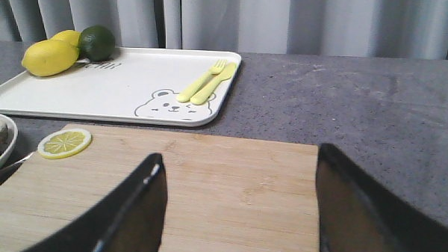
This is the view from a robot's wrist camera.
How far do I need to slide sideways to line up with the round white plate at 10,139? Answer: left by 10.7 inches
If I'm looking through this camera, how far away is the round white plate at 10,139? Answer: 17.2 inches
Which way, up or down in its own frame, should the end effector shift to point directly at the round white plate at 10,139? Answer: down
